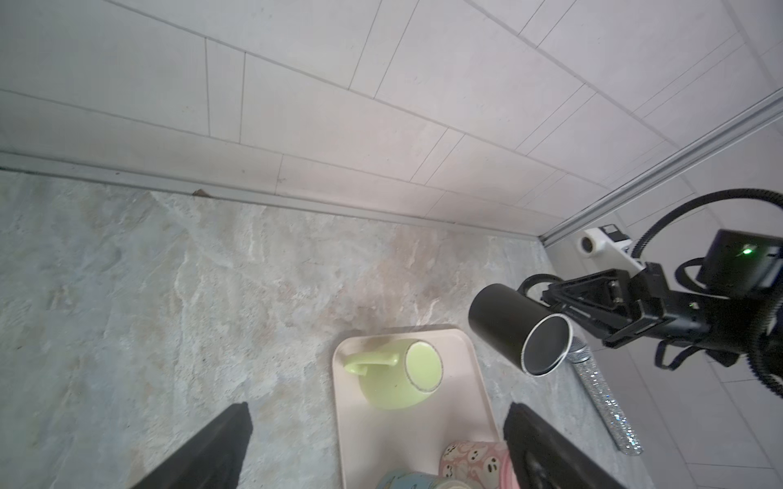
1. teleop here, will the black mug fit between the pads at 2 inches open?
No.
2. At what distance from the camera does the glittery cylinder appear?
Roughly 23.3 inches.
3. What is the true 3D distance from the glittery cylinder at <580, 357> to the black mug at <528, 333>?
Roughly 15.8 inches.
